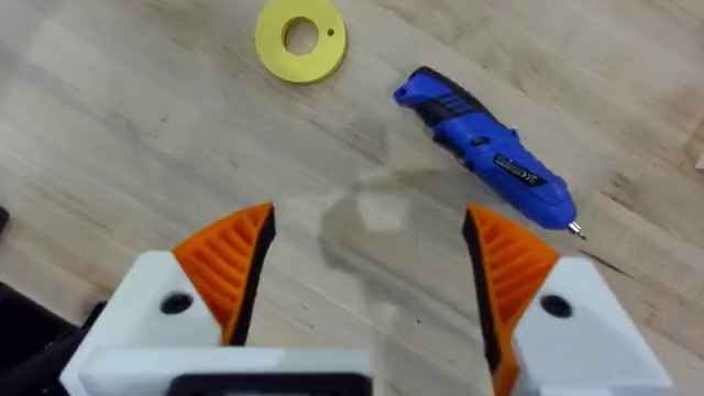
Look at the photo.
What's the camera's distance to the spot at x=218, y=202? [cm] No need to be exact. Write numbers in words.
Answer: Forty-two centimetres.
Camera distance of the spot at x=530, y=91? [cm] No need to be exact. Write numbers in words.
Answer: Forty centimetres.
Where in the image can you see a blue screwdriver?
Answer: x=483, y=149
